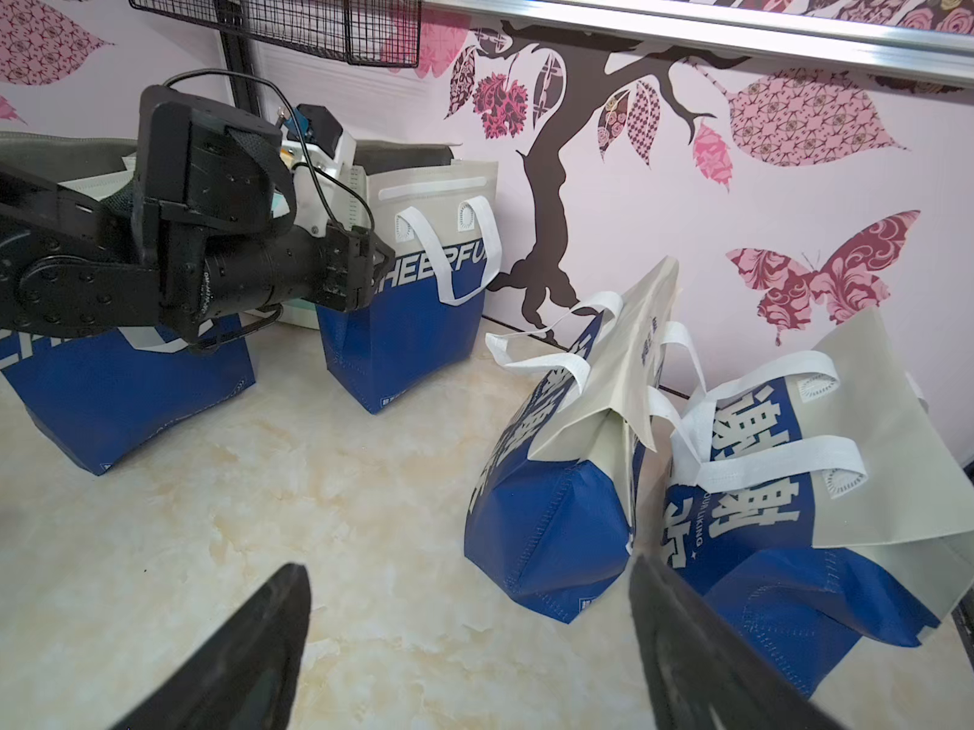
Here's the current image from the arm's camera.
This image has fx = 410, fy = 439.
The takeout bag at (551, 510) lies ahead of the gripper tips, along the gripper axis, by 16.6 cm.
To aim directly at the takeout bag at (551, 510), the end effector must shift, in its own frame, down.
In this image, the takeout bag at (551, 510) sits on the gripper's right.
